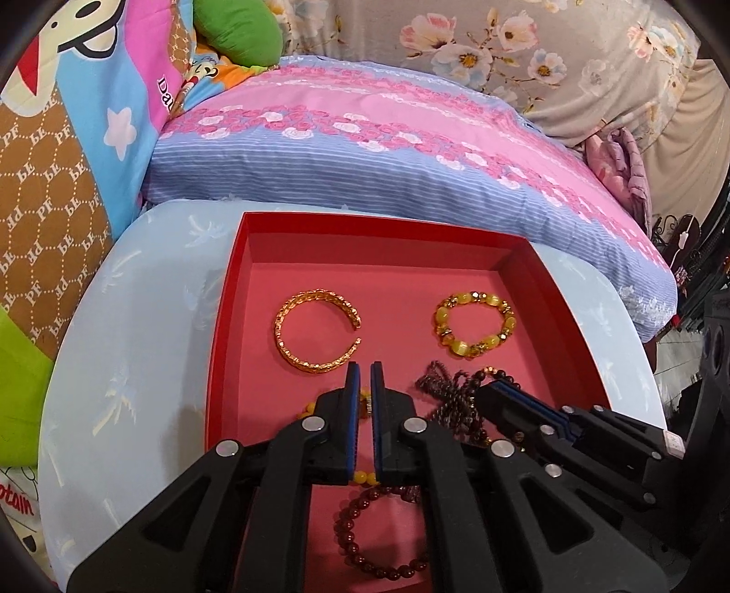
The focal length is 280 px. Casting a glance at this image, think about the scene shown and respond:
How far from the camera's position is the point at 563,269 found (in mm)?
297

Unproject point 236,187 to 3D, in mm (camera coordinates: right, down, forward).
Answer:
(-147, -126, 281)

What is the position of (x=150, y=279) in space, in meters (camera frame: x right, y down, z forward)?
(-0.174, -0.014, 0.179)

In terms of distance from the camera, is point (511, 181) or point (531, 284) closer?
point (531, 284)

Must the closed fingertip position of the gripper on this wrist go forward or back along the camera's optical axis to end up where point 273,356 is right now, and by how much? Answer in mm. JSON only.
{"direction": "forward", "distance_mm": 36}

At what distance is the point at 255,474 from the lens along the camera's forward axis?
62 mm

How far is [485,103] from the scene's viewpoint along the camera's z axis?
28.42 inches

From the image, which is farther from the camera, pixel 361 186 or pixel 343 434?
pixel 361 186

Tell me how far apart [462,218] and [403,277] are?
6.29 inches

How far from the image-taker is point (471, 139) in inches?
16.79

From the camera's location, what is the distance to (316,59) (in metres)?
0.68

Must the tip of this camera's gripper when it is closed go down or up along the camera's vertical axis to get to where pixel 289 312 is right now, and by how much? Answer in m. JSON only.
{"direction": "up", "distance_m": 0.024}

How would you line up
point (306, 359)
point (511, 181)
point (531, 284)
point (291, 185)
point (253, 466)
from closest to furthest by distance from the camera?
point (253, 466) → point (306, 359) → point (531, 284) → point (291, 185) → point (511, 181)

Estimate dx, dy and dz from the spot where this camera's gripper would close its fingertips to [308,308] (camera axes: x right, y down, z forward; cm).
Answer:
(-3.9, -2.6, 6.2)

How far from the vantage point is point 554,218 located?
1.083 ft

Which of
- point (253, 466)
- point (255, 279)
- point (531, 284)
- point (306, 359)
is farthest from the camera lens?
point (531, 284)

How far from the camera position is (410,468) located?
64 millimetres

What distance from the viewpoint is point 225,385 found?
0.409 feet

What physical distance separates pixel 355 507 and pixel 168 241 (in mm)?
252

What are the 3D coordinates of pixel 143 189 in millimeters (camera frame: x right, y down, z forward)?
(-287, -139, 260)

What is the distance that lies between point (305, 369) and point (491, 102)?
1.01m

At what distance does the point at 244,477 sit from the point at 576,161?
126.0cm

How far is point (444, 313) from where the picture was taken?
20.5 cm

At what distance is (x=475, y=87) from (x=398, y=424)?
1167 mm

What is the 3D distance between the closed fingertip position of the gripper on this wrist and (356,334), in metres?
0.06

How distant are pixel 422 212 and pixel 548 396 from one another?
0.808 feet

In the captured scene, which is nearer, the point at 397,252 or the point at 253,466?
the point at 253,466
